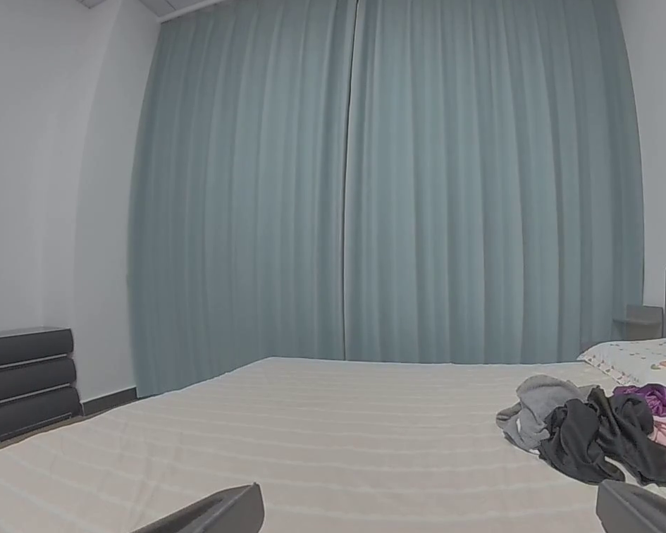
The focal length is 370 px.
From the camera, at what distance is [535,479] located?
489 mm

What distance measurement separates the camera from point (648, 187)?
58.10 inches

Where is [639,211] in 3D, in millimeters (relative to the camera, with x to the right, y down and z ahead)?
(1653, -366, 1557)

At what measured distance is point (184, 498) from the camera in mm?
525

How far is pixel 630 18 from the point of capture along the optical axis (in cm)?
148.6

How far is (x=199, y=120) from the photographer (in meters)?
2.476

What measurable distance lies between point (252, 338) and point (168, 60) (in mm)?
2206

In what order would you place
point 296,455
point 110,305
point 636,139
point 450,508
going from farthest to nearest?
point 110,305 > point 636,139 > point 296,455 > point 450,508

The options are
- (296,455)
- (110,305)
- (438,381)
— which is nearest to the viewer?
(296,455)

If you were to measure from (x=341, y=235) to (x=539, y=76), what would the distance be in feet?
4.857

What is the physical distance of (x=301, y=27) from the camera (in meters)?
2.294

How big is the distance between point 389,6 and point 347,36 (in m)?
0.336

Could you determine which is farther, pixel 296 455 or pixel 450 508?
pixel 296 455

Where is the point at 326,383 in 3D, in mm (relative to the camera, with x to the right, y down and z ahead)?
(-32, 412, 1268)

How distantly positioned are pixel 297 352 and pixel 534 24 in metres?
2.454

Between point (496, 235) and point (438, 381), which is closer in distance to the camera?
point (438, 381)

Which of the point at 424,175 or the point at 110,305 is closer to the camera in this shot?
the point at 424,175

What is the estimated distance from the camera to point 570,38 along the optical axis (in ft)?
5.678

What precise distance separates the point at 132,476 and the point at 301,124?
2.039m

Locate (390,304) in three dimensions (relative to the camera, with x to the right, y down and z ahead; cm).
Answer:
(30.6, 20.3, 197.0)

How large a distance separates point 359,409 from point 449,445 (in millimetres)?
327

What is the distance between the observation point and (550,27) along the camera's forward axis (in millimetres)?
1776

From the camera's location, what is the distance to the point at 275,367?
1588 mm
